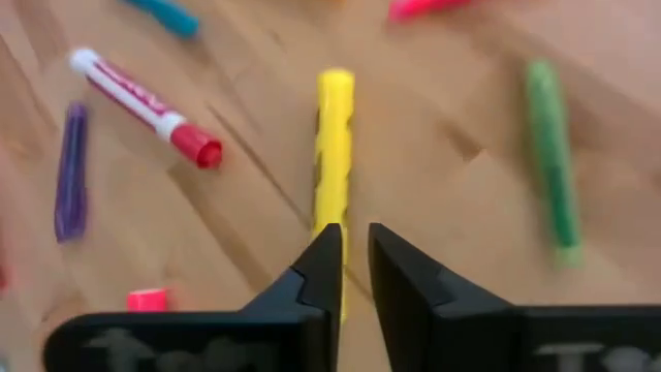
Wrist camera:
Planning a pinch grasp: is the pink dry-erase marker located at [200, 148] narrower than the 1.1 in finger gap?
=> yes
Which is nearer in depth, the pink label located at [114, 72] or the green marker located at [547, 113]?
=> Should be the green marker.
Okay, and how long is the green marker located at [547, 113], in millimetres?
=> Roughly 92 mm.
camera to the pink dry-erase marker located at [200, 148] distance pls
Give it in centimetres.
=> Approximately 17.7 cm.
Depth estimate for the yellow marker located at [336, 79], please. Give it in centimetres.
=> 16.2 cm from the camera.
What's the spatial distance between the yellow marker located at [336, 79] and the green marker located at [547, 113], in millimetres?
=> Roughly 98 mm.
